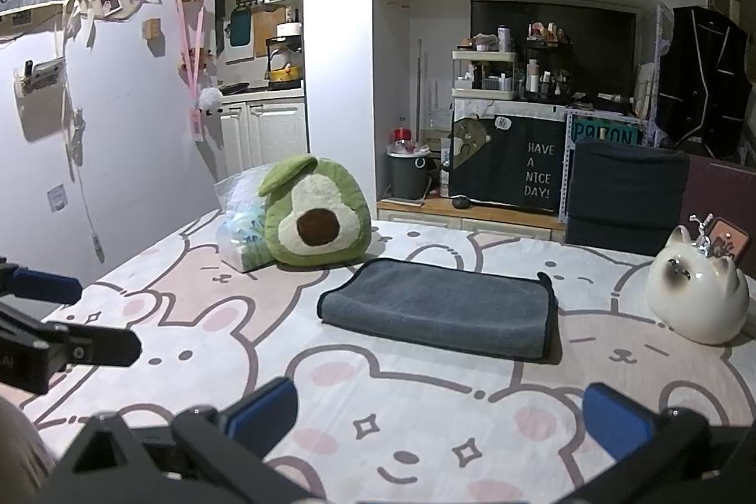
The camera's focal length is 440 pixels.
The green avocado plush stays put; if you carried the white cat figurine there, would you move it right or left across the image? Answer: left
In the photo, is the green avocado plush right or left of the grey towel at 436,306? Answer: left
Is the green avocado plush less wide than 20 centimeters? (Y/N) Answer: Y
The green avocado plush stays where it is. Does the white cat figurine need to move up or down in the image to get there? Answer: up
